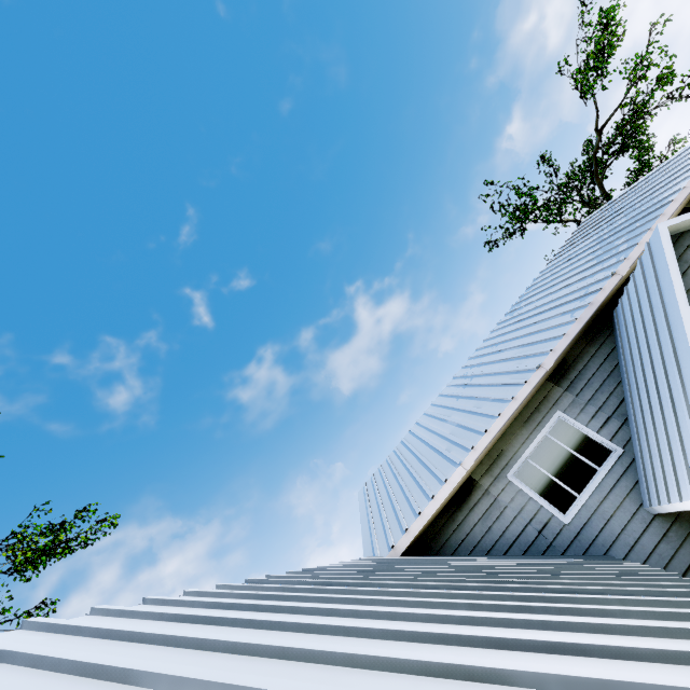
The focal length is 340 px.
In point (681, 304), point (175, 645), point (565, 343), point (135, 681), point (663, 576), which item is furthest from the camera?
point (565, 343)

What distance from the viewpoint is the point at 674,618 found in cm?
214

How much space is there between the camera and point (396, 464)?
1238 centimetres

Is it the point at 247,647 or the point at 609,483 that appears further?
the point at 609,483

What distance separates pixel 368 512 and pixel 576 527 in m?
5.71

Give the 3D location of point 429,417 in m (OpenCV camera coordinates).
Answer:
(3.22, 2.77, 13.12)

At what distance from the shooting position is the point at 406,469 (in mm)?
10898

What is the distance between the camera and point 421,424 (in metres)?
13.5

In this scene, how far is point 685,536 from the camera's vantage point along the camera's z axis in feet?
21.1

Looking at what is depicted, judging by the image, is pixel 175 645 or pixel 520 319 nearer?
pixel 175 645

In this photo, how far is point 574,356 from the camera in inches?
335

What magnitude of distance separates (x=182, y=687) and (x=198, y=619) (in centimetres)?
124

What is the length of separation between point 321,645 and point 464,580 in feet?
9.22

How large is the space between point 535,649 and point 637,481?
7512 mm

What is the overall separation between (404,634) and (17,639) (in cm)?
229

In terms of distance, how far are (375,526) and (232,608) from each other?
763 cm

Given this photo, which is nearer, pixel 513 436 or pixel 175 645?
pixel 175 645

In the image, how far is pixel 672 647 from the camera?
4.97 feet

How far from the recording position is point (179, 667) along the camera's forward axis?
1.41m

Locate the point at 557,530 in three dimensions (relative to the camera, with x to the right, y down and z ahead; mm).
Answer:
(4431, 3870, 7180)

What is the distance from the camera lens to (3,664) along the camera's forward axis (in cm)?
165

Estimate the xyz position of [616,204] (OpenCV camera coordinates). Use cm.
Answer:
(1008, -523, 1283)

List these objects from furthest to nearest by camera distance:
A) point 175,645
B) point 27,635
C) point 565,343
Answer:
1. point 565,343
2. point 27,635
3. point 175,645
